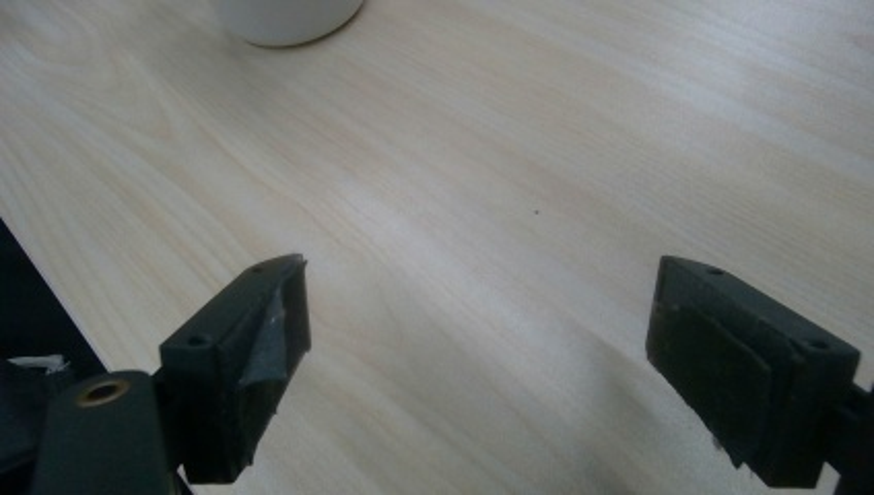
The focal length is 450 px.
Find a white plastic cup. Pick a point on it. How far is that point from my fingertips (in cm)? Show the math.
Where the fingertips would meet: pixel (471, 273), depth ≈ 11.2 cm
White plastic cup: pixel (275, 23), depth ≈ 18.4 cm
Ahead = object depth - fingertip depth = 18.4 - 11.2 = 7.2 cm
Right of the fingertips ≈ -7.5 cm
Down from the fingertips ≈ -9.9 cm
Total distance = sqrt(ahead^2 + right^2 + down^2) = sqrt(7.2^2 + (-7.5)^2 + (-9.9)^2) = 14.4 cm
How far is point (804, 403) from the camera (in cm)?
6.2
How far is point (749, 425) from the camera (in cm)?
6.9
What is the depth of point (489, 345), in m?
0.128
